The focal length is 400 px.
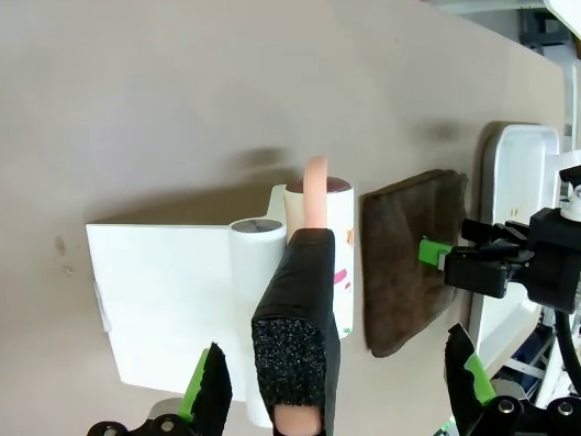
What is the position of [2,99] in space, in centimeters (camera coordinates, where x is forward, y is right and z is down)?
(15.7, -14.5, -5.9)

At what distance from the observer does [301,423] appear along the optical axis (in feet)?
0.379

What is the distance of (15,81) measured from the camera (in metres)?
0.160

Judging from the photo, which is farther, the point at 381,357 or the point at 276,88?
the point at 381,357

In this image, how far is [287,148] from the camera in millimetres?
272

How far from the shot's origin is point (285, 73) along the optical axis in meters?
0.259

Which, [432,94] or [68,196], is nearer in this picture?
[68,196]

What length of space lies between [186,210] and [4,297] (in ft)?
0.390

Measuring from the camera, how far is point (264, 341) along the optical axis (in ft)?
0.354

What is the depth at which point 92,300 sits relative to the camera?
20.5 cm

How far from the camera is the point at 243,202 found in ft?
0.846

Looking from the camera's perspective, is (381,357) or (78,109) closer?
(78,109)

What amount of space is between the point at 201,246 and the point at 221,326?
0.042 meters

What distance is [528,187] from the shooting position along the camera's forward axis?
584 millimetres

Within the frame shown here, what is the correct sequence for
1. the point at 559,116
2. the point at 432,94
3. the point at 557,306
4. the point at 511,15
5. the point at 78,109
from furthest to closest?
the point at 511,15 > the point at 559,116 > the point at 432,94 > the point at 557,306 > the point at 78,109

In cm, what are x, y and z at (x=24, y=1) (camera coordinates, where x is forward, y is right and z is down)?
(15.1, -13.7, -11.1)

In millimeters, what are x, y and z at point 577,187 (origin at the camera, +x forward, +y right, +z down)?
(273, 240, -26)

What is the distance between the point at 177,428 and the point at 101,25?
197 mm

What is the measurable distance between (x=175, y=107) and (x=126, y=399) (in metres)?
0.185

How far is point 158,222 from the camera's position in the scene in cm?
22.4

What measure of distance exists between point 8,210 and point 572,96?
6.098ft

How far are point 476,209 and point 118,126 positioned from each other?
1.397 ft

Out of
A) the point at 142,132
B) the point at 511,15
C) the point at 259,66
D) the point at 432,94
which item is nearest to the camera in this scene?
the point at 142,132
